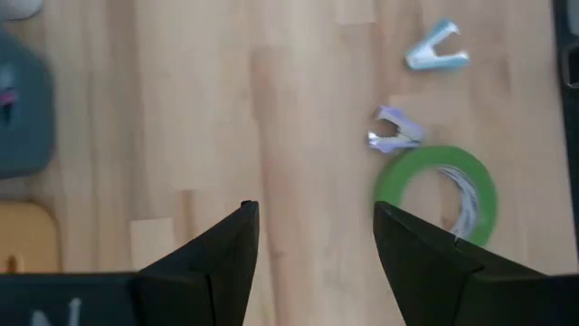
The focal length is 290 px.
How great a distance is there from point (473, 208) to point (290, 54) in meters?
0.24

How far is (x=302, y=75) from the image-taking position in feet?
0.99

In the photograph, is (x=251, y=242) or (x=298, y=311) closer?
(x=251, y=242)

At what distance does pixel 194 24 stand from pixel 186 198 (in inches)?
6.93

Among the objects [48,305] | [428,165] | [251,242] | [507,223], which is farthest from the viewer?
[507,223]

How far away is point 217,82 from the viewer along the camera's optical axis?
296mm

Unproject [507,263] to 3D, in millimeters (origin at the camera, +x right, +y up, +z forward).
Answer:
(45, -21, 61)

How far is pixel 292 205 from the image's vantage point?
0.980ft

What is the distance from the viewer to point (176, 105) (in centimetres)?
29.2

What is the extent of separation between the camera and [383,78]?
30.8cm

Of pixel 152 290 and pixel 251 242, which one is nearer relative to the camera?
pixel 152 290

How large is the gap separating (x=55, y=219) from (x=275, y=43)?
0.913 ft

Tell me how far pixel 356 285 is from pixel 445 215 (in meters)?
0.12

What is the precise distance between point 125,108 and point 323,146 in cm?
20.2

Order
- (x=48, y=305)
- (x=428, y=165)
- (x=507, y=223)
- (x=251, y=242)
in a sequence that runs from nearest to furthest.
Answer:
1. (x=48, y=305)
2. (x=251, y=242)
3. (x=428, y=165)
4. (x=507, y=223)

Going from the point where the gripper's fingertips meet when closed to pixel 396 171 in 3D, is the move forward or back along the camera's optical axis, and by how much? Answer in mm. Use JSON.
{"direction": "forward", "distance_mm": 173}

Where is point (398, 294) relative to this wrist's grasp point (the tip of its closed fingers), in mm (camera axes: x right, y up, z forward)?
(21, -18, -25)

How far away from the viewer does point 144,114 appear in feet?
0.95

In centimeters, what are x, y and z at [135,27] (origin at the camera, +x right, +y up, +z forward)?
(-15.7, 13.9, 29.1)

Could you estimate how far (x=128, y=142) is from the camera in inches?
11.35

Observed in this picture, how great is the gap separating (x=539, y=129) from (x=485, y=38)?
11.7 centimetres

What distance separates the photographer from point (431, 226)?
3.16 inches

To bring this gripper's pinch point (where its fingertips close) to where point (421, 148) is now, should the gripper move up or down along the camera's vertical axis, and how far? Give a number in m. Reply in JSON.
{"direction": "up", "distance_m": 0.036}

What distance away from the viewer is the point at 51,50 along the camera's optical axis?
0.28 metres

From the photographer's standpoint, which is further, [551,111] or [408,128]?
[551,111]

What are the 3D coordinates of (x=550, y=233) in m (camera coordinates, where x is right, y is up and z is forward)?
(0.285, -0.074, 0.319)

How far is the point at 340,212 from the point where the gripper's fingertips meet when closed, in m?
0.20
